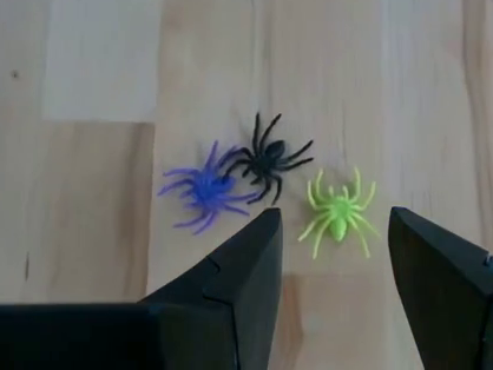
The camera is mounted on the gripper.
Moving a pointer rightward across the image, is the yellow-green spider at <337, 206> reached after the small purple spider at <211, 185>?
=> yes
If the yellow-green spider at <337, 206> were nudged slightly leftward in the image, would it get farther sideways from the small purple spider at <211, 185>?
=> no
